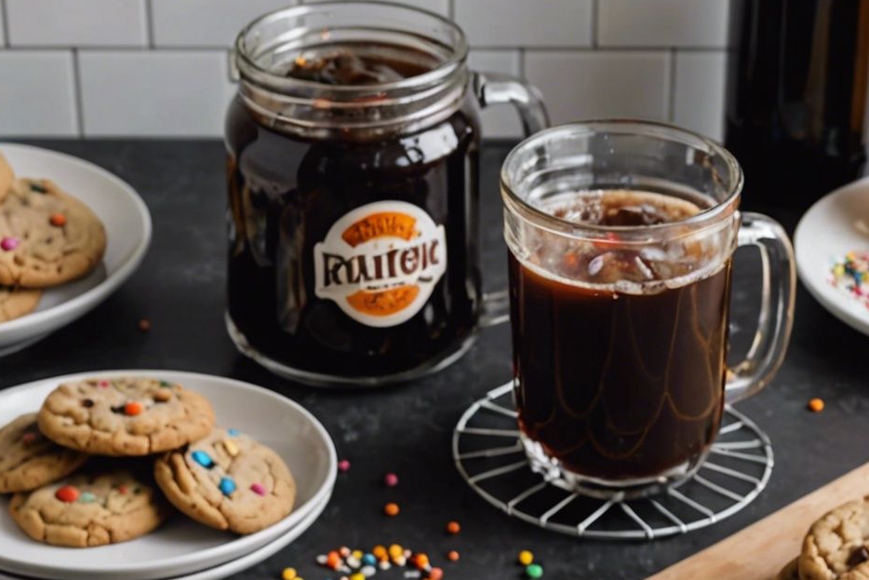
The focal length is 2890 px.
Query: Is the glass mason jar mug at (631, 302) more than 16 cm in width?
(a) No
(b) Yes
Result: (a)
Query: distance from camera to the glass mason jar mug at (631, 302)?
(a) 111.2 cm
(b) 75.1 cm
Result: (a)
